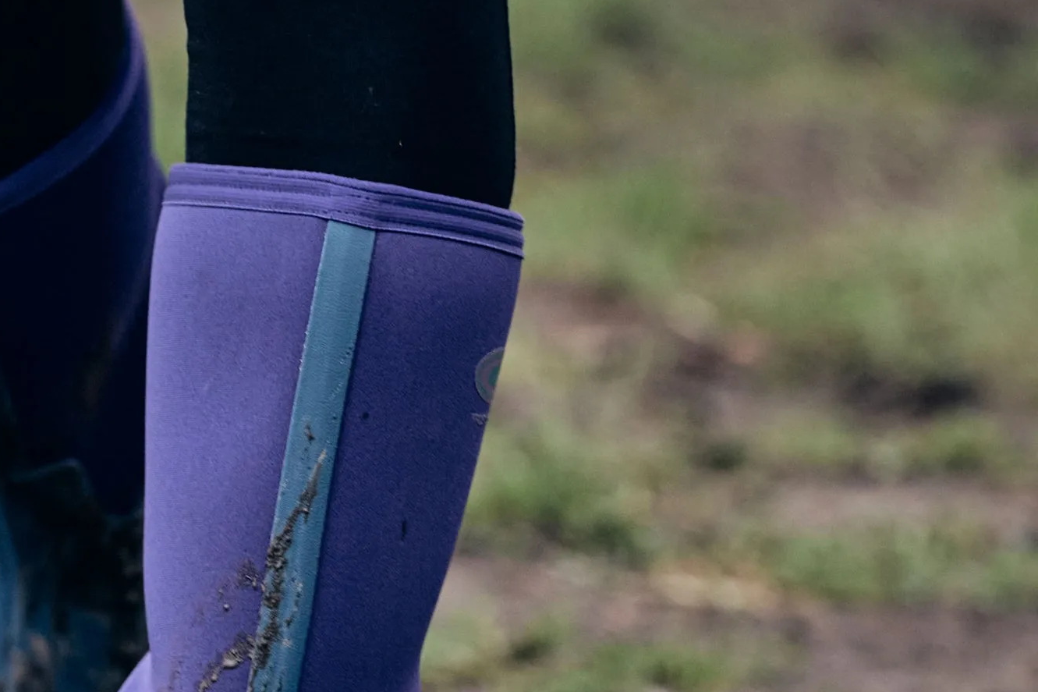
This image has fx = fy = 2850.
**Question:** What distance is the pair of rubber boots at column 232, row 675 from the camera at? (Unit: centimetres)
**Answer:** It's roughly 104.4 centimetres from the lens.

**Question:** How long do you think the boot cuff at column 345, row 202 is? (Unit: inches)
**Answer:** Estimated 5.0 inches.

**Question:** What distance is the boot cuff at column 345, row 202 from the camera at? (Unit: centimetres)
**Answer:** I'd estimate 102.3 centimetres.

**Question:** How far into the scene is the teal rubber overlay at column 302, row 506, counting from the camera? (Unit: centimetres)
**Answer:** It's 103.1 centimetres away.

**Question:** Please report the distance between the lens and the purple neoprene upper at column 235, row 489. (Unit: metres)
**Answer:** Depth: 1.040 metres.

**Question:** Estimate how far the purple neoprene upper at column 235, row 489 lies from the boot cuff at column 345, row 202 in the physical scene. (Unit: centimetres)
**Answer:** Around 11.1 centimetres, point to point.

